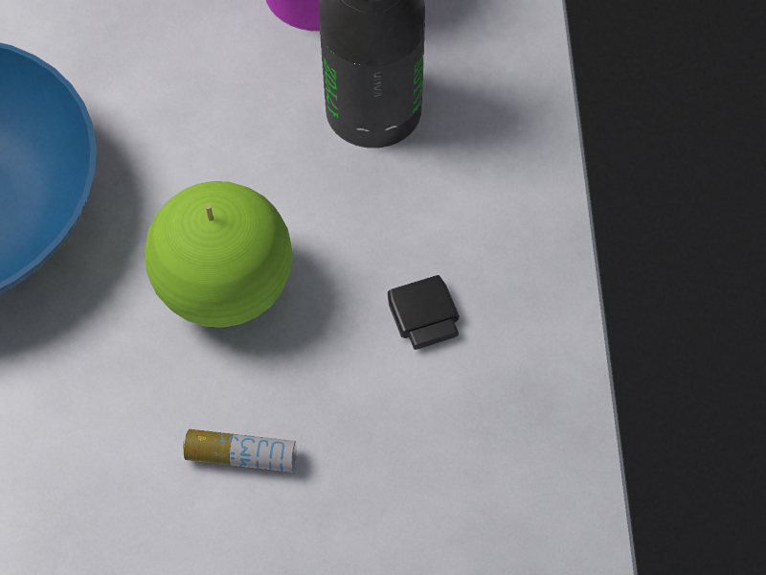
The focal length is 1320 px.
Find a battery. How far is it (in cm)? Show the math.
Location: (239, 450)
Edges: (183, 443), (295, 456)
Size in pixels = √((295 − 183)² + (456 − 443)²) = 113 px
Real size ≈ 5.1 cm
Distance from the camera = focal length × real size ÷ size in pixels = 1320 × 5.1 ÷ 113 = 59.6 cm
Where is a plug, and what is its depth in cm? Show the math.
Location: (424, 311)
Edges: (395, 321), (454, 303)
Size in pixels = √((454 − 395)² + (321 − 303)²) = 62 px
Real size ≈ 3.0 cm
Distance from the camera = focal length × real size ÷ size in pixels = 1320 × 3.0 ÷ 62 = 63.9 cm
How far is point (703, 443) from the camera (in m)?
1.474
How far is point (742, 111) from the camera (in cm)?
169.2
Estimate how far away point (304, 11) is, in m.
0.714
